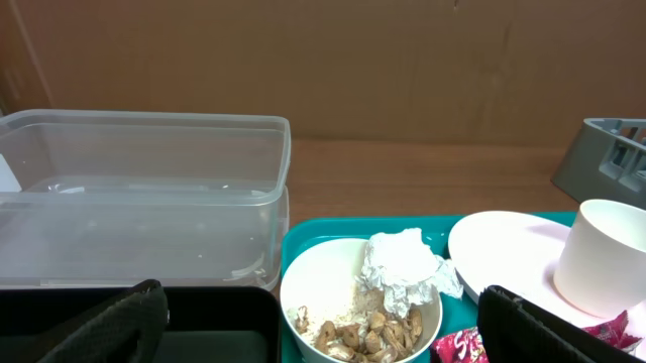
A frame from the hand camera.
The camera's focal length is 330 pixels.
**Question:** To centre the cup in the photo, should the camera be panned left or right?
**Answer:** Right

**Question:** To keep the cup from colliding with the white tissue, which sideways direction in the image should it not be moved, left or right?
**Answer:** Left

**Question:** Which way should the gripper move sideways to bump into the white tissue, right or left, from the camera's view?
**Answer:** Right

